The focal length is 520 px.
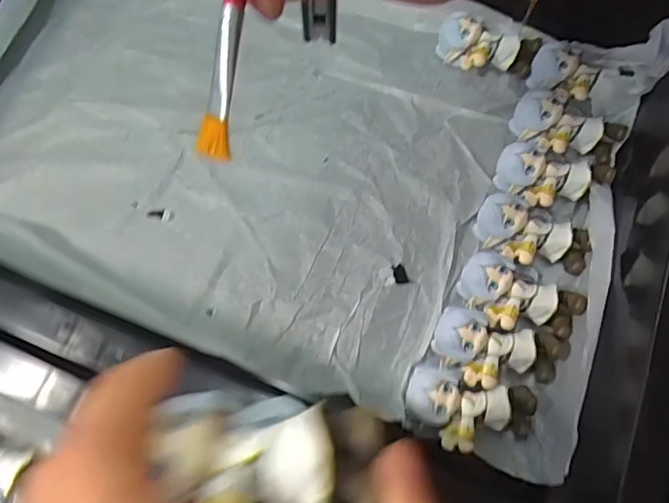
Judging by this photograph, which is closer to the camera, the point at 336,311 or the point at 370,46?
the point at 336,311

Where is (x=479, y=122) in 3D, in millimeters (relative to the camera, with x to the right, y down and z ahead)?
(93, -83, 329)

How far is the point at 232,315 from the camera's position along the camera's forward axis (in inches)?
11.74

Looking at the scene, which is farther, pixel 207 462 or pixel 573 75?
pixel 573 75

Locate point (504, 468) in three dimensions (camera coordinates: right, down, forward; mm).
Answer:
(87, 111, 268)

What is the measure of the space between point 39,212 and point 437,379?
26.0 cm

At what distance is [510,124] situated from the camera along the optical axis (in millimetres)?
322

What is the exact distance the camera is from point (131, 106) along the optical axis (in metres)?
0.332

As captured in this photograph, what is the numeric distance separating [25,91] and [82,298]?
158 mm

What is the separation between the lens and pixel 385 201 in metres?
0.316

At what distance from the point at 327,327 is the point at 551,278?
0.132m

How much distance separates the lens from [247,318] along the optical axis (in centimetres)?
29.7

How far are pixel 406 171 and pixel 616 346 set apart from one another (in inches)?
5.95

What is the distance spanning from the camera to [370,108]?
0.334 meters

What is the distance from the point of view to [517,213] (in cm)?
28.4

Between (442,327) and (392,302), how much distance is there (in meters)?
0.034

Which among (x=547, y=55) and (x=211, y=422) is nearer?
(x=211, y=422)

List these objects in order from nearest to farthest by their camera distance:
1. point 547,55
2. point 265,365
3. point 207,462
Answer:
point 207,462 → point 265,365 → point 547,55

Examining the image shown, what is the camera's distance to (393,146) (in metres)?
0.326

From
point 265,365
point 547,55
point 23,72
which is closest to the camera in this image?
point 265,365

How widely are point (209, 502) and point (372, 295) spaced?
192 mm

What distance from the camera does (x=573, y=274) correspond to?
294 millimetres

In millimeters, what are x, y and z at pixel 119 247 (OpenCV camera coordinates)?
(-130, -2, 311)
